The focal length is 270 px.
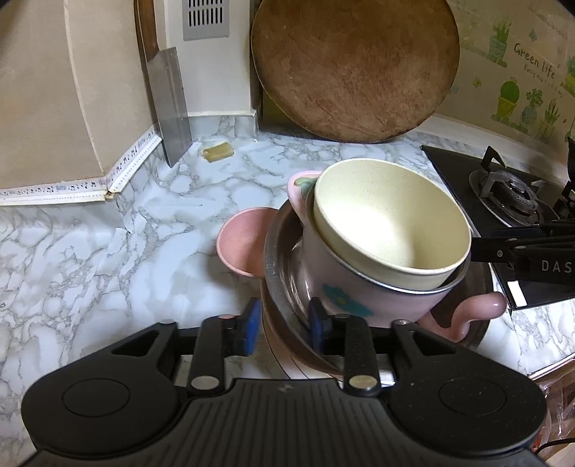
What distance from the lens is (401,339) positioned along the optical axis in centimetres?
7.7

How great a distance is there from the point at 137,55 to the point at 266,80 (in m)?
0.22

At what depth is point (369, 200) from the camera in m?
0.19

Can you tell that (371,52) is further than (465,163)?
No

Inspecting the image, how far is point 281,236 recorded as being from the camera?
179 mm

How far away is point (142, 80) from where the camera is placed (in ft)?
1.00

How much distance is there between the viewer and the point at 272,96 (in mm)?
417

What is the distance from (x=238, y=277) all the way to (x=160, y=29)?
0.41 meters

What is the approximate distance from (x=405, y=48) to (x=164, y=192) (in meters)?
0.47

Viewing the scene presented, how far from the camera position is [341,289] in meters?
0.14

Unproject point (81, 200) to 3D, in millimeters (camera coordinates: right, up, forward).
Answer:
(-260, 49, 269)

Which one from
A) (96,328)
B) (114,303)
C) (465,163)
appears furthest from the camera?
(465,163)

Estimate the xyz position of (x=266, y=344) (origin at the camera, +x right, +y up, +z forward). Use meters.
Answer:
(-0.016, -0.093, 0.225)

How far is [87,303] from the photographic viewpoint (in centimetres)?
23.3

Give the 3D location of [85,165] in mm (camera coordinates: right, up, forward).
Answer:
(-243, 90, 254)

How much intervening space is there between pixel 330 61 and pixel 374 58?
7.8 centimetres

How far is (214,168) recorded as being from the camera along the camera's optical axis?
16.35 inches

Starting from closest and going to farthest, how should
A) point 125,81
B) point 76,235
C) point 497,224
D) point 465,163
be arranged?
point 125,81, point 76,235, point 497,224, point 465,163

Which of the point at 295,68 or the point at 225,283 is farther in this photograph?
the point at 295,68

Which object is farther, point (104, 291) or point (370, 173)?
point (104, 291)

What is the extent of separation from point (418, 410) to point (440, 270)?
0.301ft

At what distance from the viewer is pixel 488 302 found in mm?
129

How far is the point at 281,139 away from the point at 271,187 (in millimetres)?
160
